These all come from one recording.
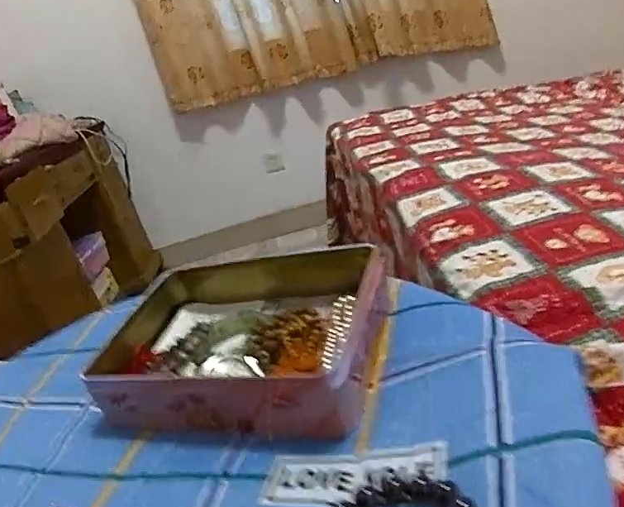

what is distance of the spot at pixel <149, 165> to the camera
The range from the camera to the spot at pixel <149, 165> is 2.25 m.

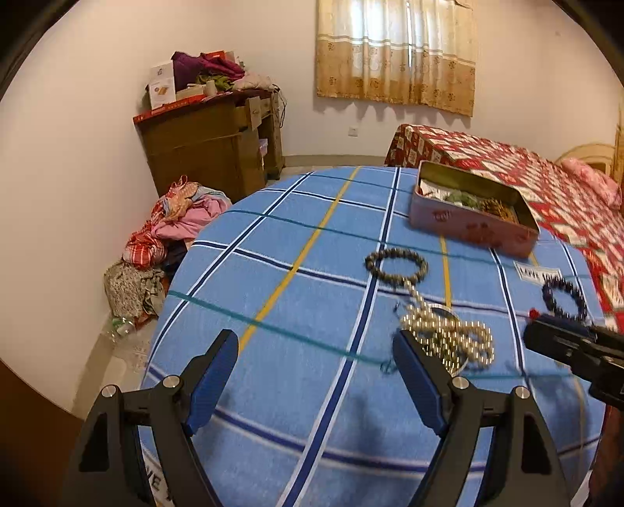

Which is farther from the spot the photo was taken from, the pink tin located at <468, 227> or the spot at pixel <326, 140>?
When the pink tin located at <468, 227> and the spot at pixel <326, 140> are compared by camera distance, the farther is the spot at pixel <326, 140>.

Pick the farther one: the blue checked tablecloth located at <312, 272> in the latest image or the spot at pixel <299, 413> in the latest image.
Depth comparison of the blue checked tablecloth located at <312, 272> in the latest image and the spot at pixel <299, 413> in the latest image: the farther is the blue checked tablecloth located at <312, 272> in the latest image.

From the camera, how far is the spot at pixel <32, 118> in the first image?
The range from the camera to the spot at pixel <32, 118> in the first image is 1.57 m.

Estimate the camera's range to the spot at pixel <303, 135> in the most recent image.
From the lens, the spot at pixel <303, 135> in the most recent image is about 1.99 m away.

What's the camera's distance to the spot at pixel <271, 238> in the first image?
The distance between the lens and the spot at pixel <271, 238> in the first image is 2.40 m.

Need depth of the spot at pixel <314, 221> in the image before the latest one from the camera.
The distance from the camera to the spot at pixel <314, 221> in the image before the latest one is 2.41 m.

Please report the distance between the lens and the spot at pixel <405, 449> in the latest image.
The camera depth at the spot at pixel <405, 449> in the latest image is 0.11 m.

